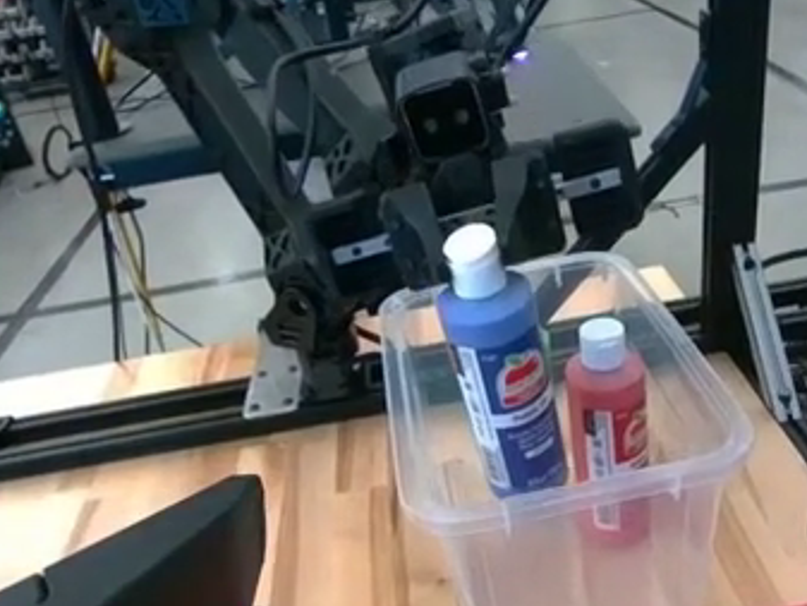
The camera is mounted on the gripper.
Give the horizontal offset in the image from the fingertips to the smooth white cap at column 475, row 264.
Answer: Left 1.0 centimeters
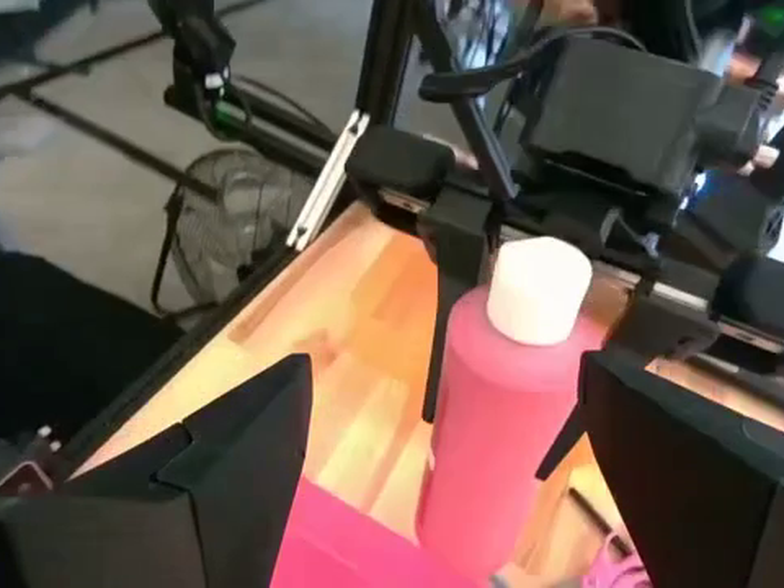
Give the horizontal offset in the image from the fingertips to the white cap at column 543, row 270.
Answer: Right 2.8 centimeters
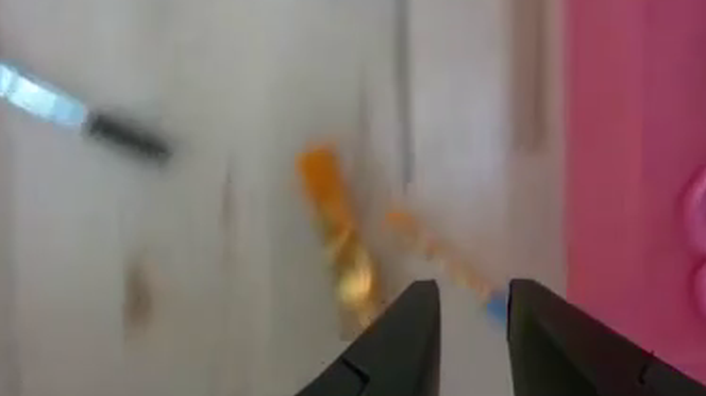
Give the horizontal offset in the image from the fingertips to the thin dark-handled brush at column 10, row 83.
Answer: Left 12.8 centimeters
